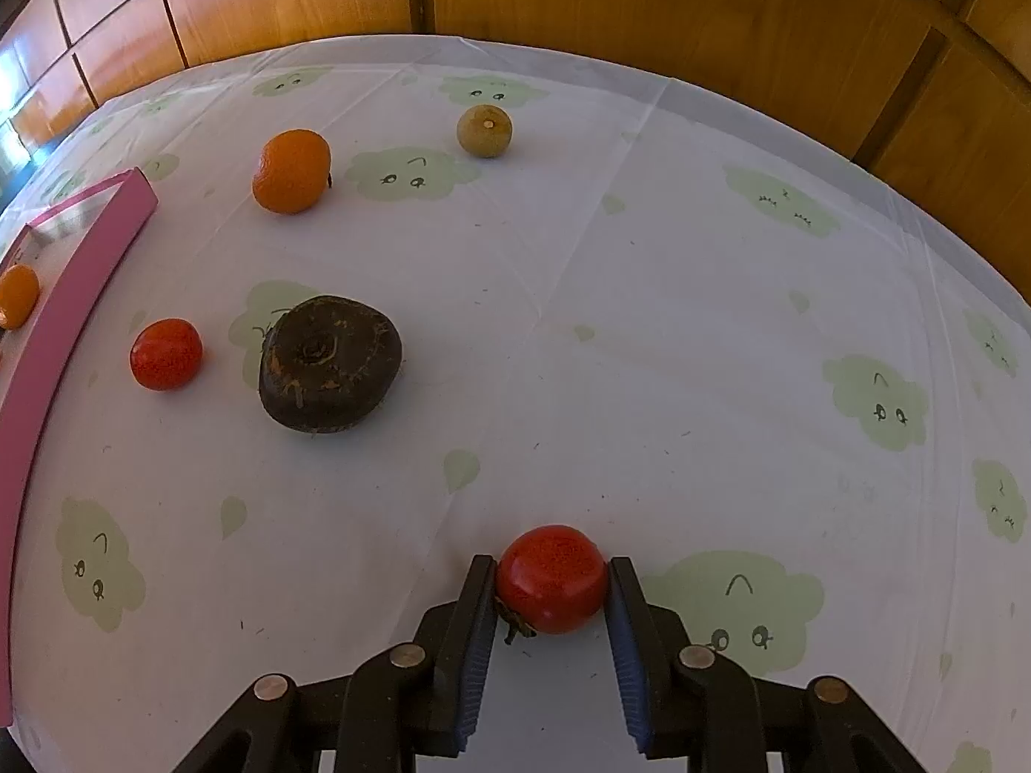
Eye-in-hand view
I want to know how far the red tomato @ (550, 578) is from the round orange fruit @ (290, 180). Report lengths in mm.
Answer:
181
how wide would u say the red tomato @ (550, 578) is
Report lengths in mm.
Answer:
26
